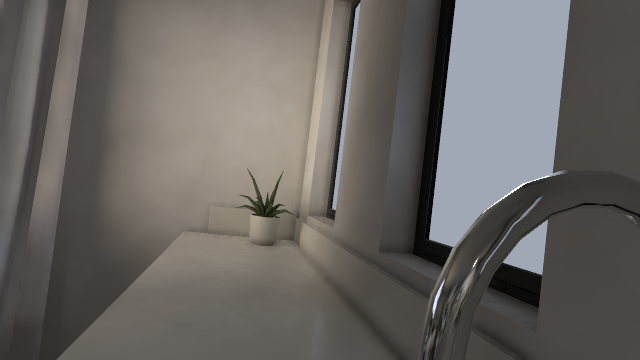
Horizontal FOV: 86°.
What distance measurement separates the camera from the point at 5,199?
1598 millimetres

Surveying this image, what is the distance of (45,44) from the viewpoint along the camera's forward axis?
5.598ft

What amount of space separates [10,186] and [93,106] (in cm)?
54.0

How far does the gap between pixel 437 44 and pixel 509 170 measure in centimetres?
47.1

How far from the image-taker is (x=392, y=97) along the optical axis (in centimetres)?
98.0

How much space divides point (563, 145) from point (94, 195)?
208.2cm

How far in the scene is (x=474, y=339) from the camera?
52.6 cm

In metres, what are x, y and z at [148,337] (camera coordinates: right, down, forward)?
(-0.338, 0.311, 0.682)

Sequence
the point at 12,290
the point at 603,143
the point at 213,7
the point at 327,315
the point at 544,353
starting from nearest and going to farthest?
the point at 603,143
the point at 544,353
the point at 327,315
the point at 12,290
the point at 213,7

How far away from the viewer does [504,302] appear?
57.5 centimetres

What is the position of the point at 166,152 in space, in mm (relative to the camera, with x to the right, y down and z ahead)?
(-862, -154, 1940)

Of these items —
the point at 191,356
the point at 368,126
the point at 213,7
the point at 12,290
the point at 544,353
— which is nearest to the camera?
the point at 544,353

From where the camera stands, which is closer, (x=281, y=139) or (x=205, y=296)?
(x=205, y=296)

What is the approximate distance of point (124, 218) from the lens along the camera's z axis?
74.45 inches

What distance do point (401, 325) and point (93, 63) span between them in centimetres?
201.1

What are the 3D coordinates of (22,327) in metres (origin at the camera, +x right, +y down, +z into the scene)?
(-1.373, 0.681, 1.595)

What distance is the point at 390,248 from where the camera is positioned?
95.2cm

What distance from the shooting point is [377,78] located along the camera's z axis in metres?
1.113

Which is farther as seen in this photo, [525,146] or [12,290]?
[12,290]

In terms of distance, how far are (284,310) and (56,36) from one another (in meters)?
1.834

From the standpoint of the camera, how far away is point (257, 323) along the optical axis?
2.661ft

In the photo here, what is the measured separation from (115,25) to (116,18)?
0.039m
